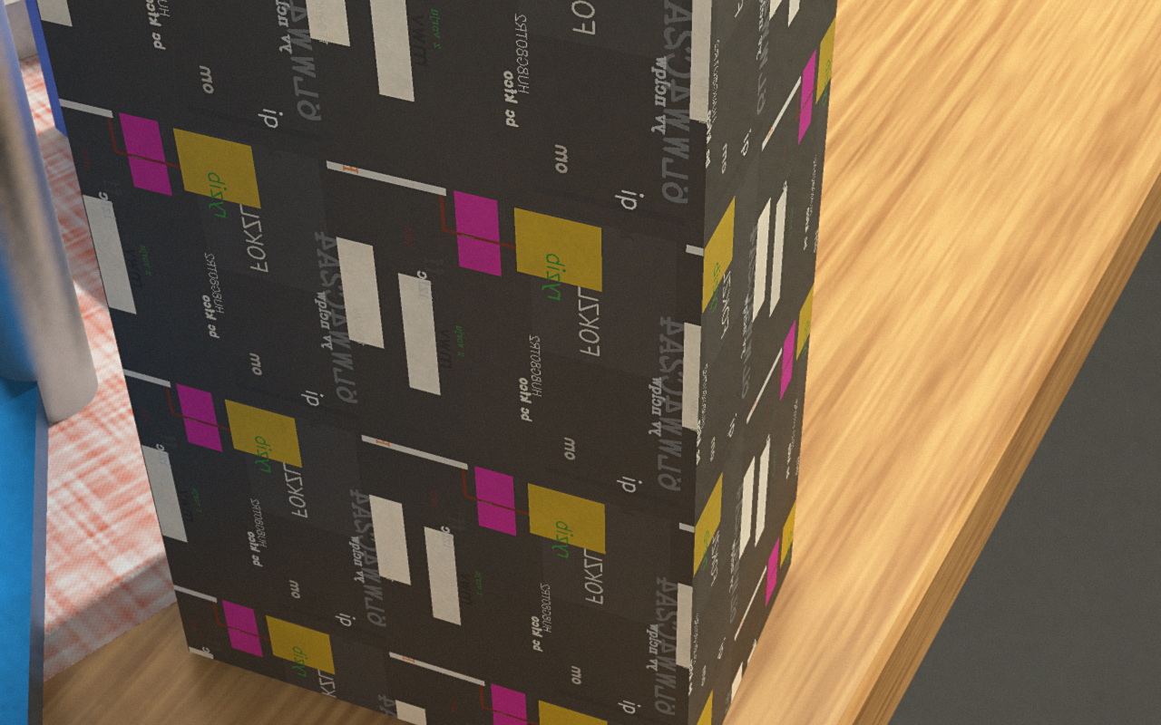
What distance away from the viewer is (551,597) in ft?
1.014

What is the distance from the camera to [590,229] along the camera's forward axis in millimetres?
256

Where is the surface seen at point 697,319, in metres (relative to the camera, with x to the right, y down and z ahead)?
(0.016, -0.006, 0.259)

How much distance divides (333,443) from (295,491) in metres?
0.016

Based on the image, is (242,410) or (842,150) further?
(842,150)

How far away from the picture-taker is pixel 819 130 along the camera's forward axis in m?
0.301

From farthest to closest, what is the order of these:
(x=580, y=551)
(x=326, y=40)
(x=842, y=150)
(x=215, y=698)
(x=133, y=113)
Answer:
1. (x=842, y=150)
2. (x=215, y=698)
3. (x=580, y=551)
4. (x=133, y=113)
5. (x=326, y=40)

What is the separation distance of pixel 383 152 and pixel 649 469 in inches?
2.38

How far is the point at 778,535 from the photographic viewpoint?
1.161 feet

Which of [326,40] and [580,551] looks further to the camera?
[580,551]

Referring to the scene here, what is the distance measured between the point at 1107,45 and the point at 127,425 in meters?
0.272

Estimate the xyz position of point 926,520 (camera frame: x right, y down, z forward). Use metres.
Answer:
(0.068, 0.031, 0.384)

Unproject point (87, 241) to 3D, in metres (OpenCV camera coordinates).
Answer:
(-0.115, -0.028, 0.454)

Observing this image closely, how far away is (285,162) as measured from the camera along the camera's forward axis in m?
0.269

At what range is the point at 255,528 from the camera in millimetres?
328

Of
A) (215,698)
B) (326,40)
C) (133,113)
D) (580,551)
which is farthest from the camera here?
(215,698)

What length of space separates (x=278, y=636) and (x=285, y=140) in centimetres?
11.3

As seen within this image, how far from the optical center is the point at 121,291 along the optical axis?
0.988 ft

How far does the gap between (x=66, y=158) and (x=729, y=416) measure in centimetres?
24.8

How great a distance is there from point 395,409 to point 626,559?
0.042m

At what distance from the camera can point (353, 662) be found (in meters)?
0.342

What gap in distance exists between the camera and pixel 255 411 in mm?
307
